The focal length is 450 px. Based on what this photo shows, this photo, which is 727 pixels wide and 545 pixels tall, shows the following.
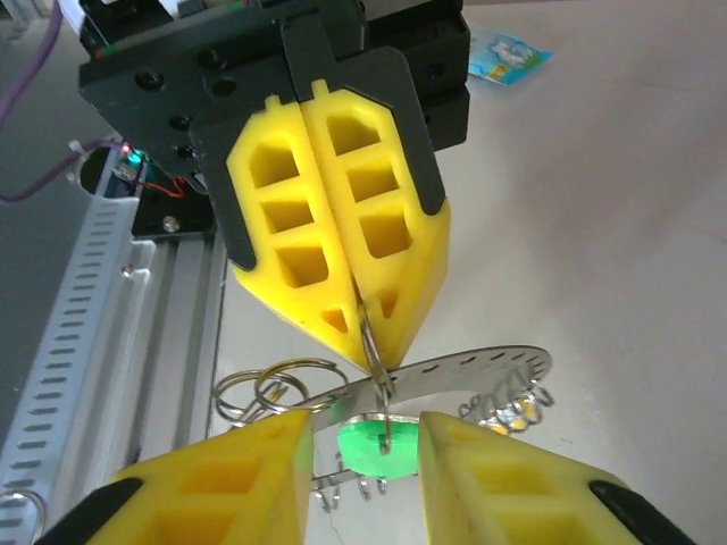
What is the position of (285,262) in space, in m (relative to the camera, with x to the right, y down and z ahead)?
(-0.017, -0.002, 0.103)

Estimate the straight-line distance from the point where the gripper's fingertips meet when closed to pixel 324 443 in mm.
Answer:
201

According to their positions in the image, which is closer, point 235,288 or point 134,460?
point 134,460

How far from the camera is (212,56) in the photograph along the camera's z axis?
109 millimetres

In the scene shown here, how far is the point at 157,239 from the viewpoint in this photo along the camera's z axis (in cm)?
37.1

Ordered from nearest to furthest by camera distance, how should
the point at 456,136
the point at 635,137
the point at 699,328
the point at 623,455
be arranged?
1. the point at 456,136
2. the point at 623,455
3. the point at 699,328
4. the point at 635,137

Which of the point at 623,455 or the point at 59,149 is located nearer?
the point at 623,455

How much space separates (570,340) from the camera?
31.7 centimetres

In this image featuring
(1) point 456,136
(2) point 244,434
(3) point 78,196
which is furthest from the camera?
(3) point 78,196

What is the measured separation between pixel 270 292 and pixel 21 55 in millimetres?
641

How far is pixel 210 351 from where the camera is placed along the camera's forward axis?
1.045 ft

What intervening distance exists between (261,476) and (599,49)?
24.22 inches

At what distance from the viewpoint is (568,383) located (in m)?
0.300

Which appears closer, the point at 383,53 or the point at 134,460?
the point at 383,53

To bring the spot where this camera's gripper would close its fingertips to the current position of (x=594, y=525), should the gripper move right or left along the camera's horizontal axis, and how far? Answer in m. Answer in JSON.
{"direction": "right", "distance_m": 0.028}

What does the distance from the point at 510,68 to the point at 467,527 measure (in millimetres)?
505

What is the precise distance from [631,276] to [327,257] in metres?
0.328

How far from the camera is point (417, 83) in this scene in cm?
13.7

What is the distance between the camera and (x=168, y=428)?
28.9 centimetres

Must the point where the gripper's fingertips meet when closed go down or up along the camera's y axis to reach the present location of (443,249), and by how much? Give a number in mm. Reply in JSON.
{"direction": "up", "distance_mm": 39}

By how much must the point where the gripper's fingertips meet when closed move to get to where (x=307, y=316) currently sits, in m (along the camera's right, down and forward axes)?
(-0.013, -0.024, 0.005)

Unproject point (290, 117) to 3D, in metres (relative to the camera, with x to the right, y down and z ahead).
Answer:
(-0.016, -0.035, 0.101)

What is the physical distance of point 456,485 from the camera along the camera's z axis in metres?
0.063

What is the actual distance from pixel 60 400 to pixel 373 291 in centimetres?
30.1

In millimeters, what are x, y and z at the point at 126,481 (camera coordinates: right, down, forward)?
(-34, 30, 63)

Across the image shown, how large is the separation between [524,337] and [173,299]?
0.264 meters

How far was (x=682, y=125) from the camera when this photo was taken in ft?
1.448
